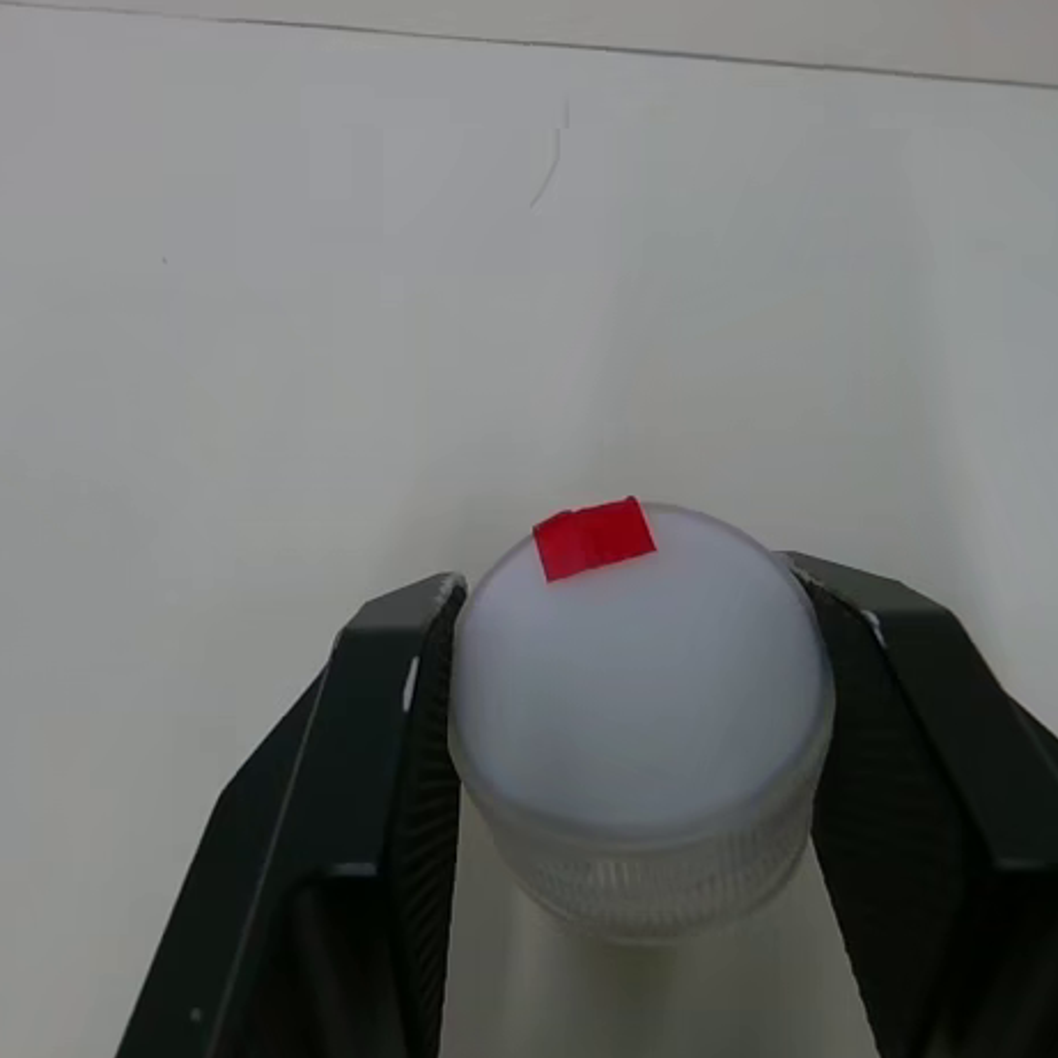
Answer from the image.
### How wide does the hand have to open to take the white cap?
A) 5.2 cm
B) 2.2 cm
C) 3.4 cm
C) 3.4 cm

